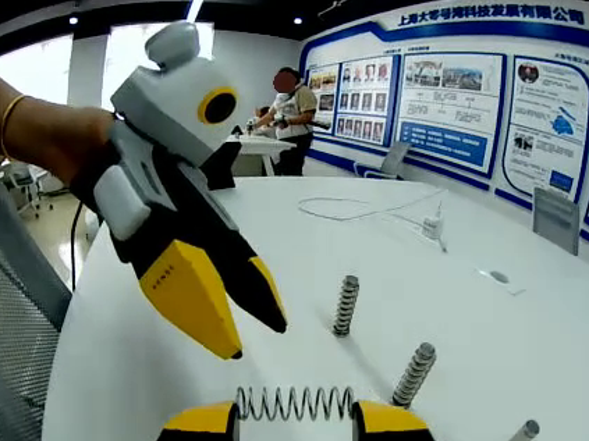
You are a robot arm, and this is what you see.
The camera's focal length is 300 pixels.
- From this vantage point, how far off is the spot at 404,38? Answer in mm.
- 2525 millimeters
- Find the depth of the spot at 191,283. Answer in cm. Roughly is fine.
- 11 centimeters
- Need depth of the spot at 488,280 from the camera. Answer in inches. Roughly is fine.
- 15 inches
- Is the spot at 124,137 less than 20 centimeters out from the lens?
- yes
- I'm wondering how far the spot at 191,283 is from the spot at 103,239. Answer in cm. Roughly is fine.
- 39 centimeters
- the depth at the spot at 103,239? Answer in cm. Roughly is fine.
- 40 centimeters
